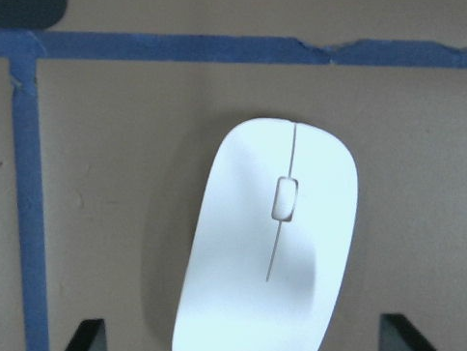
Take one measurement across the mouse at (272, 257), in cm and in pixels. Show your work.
Real size ≈ 5.6 cm
Endpoints: (193, 239), (343, 273)
Size in the image = sqrt((343 - 193)^2 + (273 - 239)^2) = 154 px
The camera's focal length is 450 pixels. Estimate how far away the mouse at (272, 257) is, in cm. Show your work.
Depth = focal length * real size / size in the image = 450 * 5.6 / 154 = 16.4 cm
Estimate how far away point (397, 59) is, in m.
0.170
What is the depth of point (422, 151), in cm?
17.8
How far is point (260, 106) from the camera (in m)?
0.172
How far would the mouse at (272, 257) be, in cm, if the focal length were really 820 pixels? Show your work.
Depth = focal length * real size / size in the image = 820 * 5.6 / 154 = 29.8 cm
